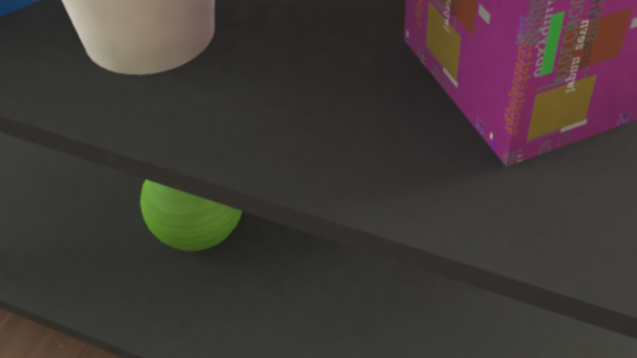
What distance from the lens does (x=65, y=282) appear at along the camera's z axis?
520mm

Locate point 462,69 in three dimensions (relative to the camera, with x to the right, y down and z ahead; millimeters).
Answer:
(58, -44, 330)

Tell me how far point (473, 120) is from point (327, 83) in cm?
6.7

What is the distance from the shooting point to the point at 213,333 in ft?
1.61

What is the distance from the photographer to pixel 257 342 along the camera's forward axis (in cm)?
48.5

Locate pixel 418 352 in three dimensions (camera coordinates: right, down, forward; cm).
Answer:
(5.8, 10.0, 47.6)

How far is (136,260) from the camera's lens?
0.53m

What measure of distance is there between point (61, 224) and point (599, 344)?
34.9 cm

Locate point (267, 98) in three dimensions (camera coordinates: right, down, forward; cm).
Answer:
(-2.2, -3.5, 35.5)

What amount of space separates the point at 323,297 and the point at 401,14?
0.631ft

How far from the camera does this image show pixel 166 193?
493 millimetres

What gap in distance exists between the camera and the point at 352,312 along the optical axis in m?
0.50

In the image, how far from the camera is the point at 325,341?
48.3 cm

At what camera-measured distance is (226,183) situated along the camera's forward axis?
32.3 centimetres

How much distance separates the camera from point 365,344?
480 millimetres

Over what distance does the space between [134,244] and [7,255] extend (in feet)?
0.27
